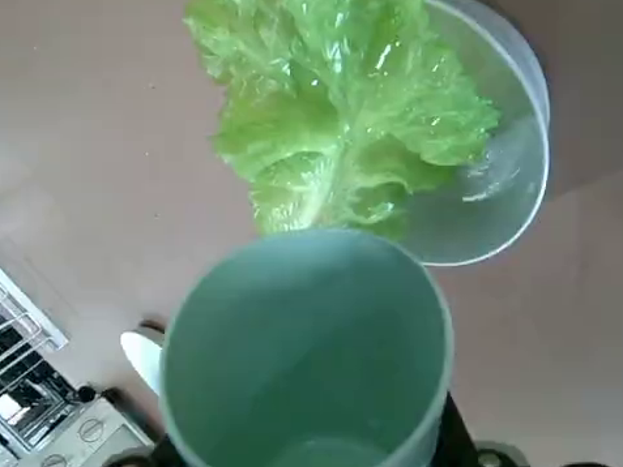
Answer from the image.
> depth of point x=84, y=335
87.5 centimeters
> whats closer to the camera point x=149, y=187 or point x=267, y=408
point x=267, y=408
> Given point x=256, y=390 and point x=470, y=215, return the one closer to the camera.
point x=256, y=390
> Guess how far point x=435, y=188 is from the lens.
21.4 centimeters
